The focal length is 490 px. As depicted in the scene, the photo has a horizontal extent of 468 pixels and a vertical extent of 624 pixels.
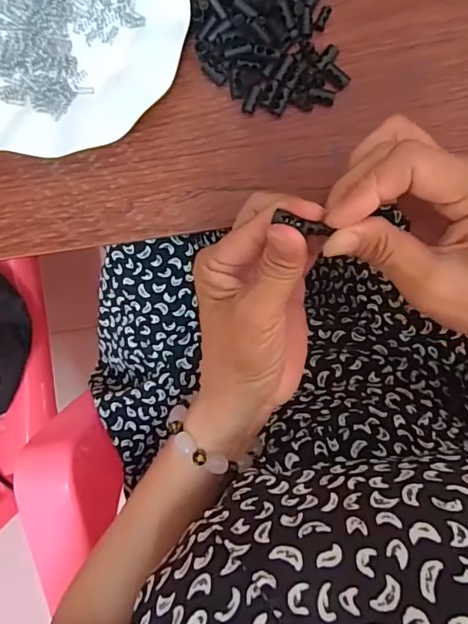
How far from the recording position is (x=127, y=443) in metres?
0.460

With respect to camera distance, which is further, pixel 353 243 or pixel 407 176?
pixel 353 243

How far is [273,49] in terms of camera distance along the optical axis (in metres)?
0.305

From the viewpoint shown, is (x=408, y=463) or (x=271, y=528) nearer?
(x=271, y=528)

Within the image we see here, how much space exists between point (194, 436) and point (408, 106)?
0.256 meters

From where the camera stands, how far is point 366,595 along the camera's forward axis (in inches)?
8.03

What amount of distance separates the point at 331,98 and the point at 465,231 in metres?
0.153

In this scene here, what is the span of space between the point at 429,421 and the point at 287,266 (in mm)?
190

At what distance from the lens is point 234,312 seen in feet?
0.819

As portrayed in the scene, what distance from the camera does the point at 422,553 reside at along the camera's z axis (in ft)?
0.681

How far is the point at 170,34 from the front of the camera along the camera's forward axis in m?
0.309

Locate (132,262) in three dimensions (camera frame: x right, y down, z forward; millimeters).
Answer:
(-90, -46, 433)

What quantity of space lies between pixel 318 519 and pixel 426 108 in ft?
0.869

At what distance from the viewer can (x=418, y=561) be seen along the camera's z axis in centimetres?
20.6

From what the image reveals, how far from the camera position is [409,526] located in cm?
21.6

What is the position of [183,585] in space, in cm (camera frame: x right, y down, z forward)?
(-2.2, 11.8, 23.2)

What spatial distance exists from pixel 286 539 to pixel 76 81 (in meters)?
0.309

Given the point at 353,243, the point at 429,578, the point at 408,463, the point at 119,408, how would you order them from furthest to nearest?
the point at 119,408
the point at 408,463
the point at 353,243
the point at 429,578

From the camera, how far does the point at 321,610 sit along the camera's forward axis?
204 millimetres

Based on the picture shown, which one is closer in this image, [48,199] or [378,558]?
[378,558]

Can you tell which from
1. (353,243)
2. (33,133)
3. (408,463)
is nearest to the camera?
(353,243)

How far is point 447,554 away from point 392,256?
0.122 metres

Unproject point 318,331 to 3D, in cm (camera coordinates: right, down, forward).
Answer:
(7.4, 1.4, 43.3)
